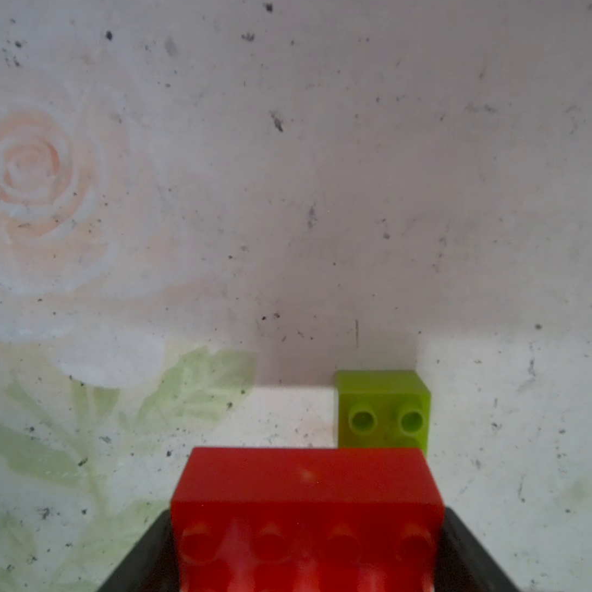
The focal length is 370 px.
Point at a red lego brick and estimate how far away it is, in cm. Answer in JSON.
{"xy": [293, 524], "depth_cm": 8.2}
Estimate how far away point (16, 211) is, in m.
0.131
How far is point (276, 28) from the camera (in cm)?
11.7
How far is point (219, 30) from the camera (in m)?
0.117
